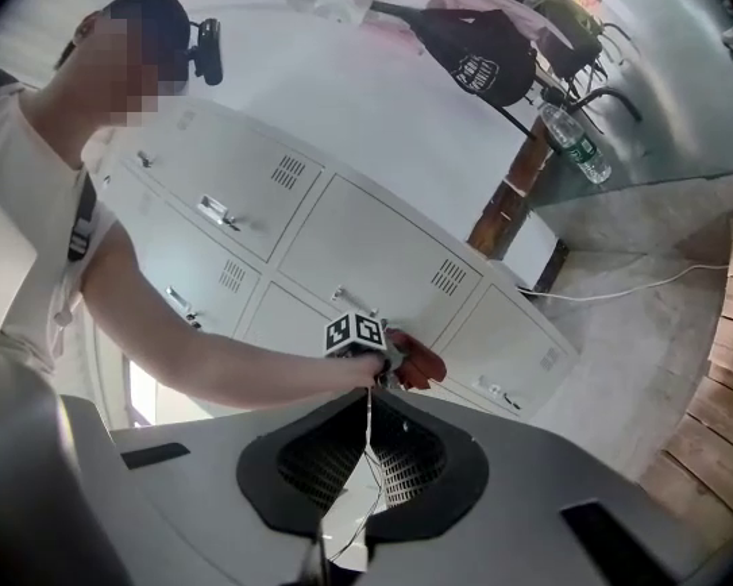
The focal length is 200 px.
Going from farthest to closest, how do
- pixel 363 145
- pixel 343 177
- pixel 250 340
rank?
1. pixel 363 145
2. pixel 250 340
3. pixel 343 177

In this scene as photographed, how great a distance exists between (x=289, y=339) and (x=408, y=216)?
39.8 centimetres

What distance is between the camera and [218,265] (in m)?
0.446

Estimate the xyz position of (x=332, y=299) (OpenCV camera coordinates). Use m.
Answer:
(-0.076, 0.014, 0.457)

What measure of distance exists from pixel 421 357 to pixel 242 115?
28.51 inches

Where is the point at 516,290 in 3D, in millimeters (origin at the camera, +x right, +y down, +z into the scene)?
(374, -5, 447)

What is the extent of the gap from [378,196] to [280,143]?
0.268 metres

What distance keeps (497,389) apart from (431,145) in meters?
0.967

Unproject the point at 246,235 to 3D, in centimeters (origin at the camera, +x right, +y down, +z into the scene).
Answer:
(-28.4, -13.6, 43.2)

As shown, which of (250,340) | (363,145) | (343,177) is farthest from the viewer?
(363,145)

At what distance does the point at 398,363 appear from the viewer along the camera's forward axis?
0.328m

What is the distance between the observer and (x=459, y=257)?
436 mm

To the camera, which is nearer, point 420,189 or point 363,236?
point 363,236

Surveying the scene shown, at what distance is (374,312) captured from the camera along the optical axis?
0.462 metres

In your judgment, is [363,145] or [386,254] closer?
[386,254]

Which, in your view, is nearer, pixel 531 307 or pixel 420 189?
pixel 531 307

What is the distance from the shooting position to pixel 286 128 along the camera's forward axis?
0.747 meters

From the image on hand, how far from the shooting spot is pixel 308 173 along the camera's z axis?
0.405 m

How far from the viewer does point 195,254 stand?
441 mm

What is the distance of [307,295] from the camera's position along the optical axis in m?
0.456

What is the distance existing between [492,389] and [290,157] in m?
0.788

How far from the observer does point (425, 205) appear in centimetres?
81.9

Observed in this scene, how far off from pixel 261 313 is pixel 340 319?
0.833 ft
